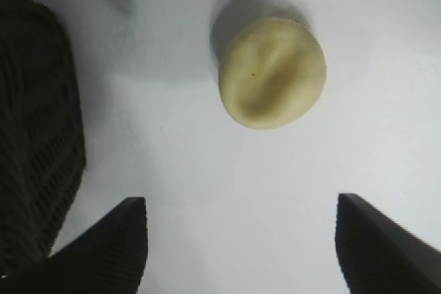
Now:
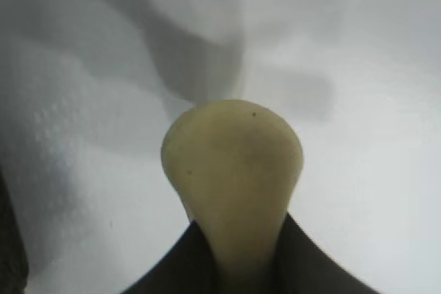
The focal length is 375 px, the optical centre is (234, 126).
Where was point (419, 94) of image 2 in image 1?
[435, 35]
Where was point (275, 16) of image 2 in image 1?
out of view
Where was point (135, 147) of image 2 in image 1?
[182, 62]
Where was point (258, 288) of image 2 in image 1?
moved
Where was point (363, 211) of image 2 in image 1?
[372, 137]
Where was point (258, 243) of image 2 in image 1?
moved
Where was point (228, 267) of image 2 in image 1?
moved
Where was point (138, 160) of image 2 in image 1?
[183, 74]
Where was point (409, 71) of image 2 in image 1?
[429, 13]
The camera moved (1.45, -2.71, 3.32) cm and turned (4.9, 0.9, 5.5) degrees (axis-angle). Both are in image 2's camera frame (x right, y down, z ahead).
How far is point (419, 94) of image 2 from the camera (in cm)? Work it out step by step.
Same point in image 1: (435, 35)
Lens distortion: small
Corrected for the turn = (435, 35) rotated by (-4.9, -0.9, -5.5) degrees = (416, 51)
Disparity in y = 51 − 94 = -43 px
Pixels from centre = 51 − 126 = -75 px
Depth = (focal length × move down − pixels from centre × move ahead) / disparity = (375 × (-2.71) − (-75) × 3.32) / (-43) = (-1016.25 − (-249)) / (-43) = -767.25 / (-43) = 17.8 cm
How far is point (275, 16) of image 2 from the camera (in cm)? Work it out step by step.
Same point in image 1: out of view, so can't triangulate
Estimated depth ≈ 17.7 cm
